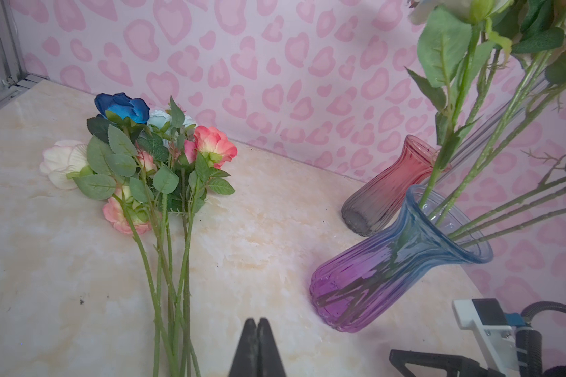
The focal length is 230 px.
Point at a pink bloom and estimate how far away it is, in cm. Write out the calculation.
Location: (217, 149)
Edge pixels: (208, 160), (215, 127)
Apparent size = √((215 - 208)² + (160 - 127)²) = 34 px
Physical size ≈ 6.4 cm
Depth = focal length × physical size / apparent size = 230 × 6.4 / 34 = 43.3 cm
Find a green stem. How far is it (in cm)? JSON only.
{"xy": [482, 239], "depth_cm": 25.1}
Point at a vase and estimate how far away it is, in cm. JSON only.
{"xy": [361, 281], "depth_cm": 30.7}
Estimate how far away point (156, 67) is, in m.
0.52
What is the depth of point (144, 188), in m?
0.33
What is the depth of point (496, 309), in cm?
28.0
